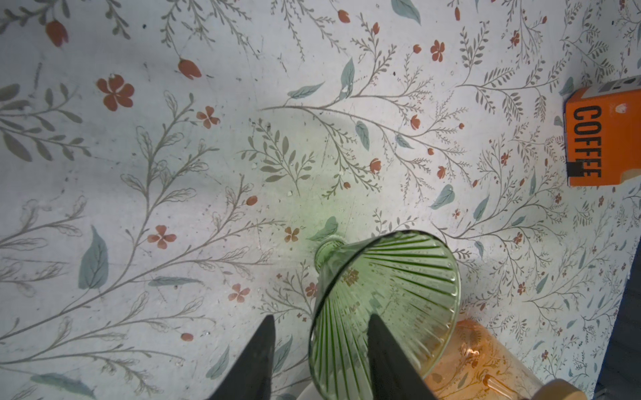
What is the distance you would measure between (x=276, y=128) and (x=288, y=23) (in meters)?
0.064

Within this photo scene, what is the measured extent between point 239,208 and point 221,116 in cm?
5.7

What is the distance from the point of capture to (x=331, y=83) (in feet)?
0.544

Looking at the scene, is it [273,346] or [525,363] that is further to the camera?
[525,363]

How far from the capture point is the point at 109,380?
14.2 cm

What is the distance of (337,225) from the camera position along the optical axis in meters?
0.187

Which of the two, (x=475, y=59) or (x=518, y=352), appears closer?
(x=475, y=59)

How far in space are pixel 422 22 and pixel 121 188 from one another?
24.6 centimetres

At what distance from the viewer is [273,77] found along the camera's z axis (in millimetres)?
151

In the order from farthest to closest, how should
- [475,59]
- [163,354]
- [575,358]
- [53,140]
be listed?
[575,358], [475,59], [163,354], [53,140]

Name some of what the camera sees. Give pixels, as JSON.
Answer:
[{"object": "green dripper", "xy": [388, 294]}]

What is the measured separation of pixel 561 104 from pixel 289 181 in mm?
353

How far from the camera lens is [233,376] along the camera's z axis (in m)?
0.064

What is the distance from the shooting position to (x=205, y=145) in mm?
142

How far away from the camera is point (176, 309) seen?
0.494ft

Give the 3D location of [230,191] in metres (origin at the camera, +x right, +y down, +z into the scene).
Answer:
(-0.061, -0.005, 0.152)

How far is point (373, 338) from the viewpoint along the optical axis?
8.4 centimetres

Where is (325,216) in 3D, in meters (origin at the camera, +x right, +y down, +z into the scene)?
(0.004, 0.012, 0.181)
